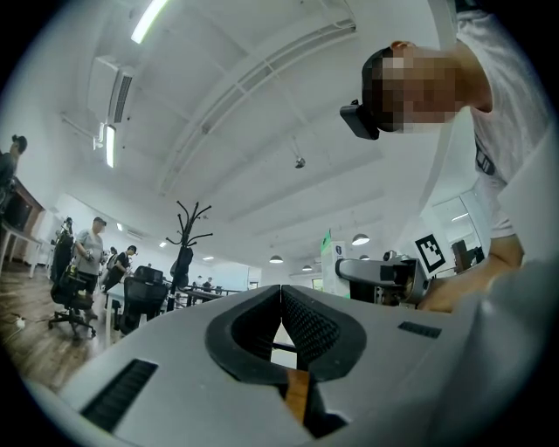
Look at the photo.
**Question:** What is the distance between the camera and the surface at 276,177? Round it.
**Answer:** 3.4 m

**Question:** How far is the surface at 220,136 from where the picture was taken? Round it.
**Answer:** 2.3 m

**Question:** What is the depth value of the surface at 199,147? Round it.
**Answer:** 2.3 m

**Question:** Which one is deeper in the image, the surface at 315,202 or the surface at 247,259?
**Answer:** the surface at 247,259

